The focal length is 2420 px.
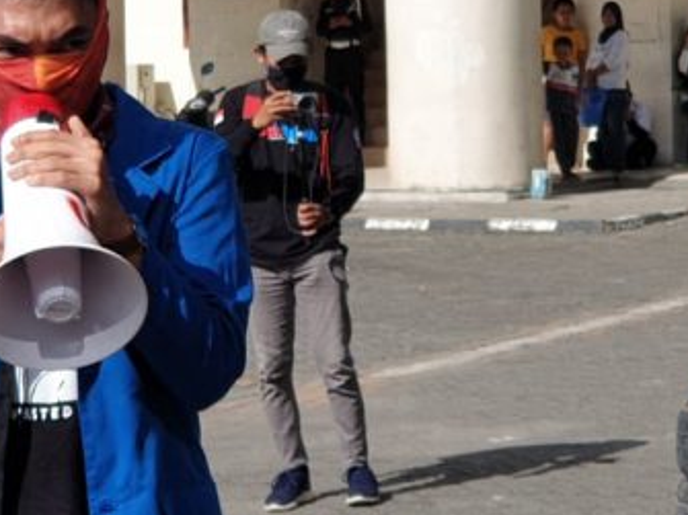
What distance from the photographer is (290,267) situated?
958cm

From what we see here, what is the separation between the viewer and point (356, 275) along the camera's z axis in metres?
17.3

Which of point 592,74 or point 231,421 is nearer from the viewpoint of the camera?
point 231,421

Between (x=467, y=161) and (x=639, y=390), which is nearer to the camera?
(x=639, y=390)

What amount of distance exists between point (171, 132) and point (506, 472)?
20.8 ft

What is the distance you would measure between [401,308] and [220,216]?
38.7ft

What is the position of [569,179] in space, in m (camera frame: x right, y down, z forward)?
(2.24, -0.77, 23.92)

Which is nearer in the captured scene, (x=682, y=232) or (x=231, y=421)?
(x=231, y=421)

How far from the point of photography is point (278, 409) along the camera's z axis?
31.1 ft

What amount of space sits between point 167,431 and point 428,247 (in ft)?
50.1

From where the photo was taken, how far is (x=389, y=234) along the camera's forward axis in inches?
786

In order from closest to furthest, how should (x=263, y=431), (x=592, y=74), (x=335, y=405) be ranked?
1. (x=335, y=405)
2. (x=263, y=431)
3. (x=592, y=74)

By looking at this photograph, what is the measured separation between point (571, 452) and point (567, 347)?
330 cm

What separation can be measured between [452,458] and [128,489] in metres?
6.83

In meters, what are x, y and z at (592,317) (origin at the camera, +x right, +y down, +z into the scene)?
(1.54, 0.37, 14.99)

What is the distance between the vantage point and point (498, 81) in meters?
21.3

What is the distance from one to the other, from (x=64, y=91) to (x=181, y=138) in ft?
0.85

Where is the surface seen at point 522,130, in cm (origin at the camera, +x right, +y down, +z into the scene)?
(160, -114, 2163)

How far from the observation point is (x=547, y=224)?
64.5ft

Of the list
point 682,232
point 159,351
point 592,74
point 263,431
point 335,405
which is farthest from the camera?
point 592,74

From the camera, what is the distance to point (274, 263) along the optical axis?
31.4 feet

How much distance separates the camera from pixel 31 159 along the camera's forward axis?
11.2 feet

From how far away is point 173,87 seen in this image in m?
28.3
